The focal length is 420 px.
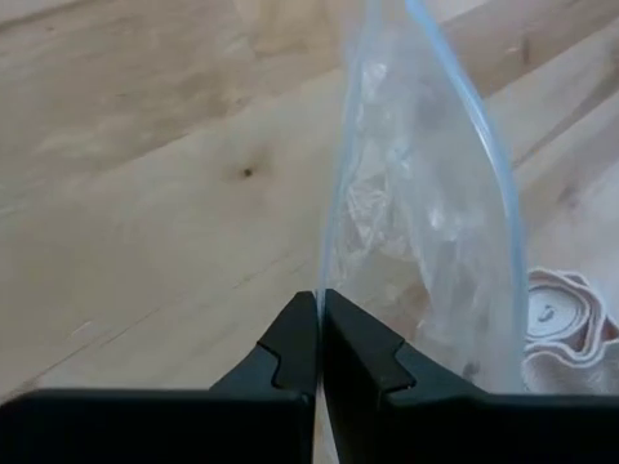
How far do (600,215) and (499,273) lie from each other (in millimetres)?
115

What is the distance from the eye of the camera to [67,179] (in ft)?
0.39

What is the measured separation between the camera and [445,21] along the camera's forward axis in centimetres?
20.5

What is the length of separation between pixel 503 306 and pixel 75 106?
0.23m

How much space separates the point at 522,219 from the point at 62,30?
24.0 cm

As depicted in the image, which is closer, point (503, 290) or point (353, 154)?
point (353, 154)

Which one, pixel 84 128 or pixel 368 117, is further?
pixel 368 117

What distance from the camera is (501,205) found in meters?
0.24

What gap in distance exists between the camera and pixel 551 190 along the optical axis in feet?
0.86

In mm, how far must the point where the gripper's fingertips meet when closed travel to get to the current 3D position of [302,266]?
57

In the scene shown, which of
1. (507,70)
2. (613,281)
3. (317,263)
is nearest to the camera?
(317,263)

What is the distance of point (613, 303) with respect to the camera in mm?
316

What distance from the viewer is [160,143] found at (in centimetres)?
13.3

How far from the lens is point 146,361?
134mm

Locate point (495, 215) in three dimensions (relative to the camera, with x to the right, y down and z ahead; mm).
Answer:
(100, -9, 235)

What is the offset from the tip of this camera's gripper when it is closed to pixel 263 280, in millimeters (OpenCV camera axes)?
(-18, -2, 47)

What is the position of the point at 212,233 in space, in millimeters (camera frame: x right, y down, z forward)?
(-34, 1, 145)

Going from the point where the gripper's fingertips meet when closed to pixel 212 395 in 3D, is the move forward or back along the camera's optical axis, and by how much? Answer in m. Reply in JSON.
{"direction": "back", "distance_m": 0.075}

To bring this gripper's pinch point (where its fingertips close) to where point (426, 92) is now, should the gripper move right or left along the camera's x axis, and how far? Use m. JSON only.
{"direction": "right", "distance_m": 0.054}

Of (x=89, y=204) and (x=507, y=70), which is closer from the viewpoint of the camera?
(x=89, y=204)

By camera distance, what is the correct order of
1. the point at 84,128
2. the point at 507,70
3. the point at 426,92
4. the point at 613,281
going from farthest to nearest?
the point at 613,281 → the point at 507,70 → the point at 426,92 → the point at 84,128

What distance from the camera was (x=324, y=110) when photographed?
0.17 m

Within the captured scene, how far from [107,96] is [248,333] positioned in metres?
0.09

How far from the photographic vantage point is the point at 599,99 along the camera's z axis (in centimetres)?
29.0

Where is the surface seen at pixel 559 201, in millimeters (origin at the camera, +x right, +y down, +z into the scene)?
(152, -19, 269)

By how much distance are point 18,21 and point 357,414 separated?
0.13m

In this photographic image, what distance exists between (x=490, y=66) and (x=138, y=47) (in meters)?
0.18
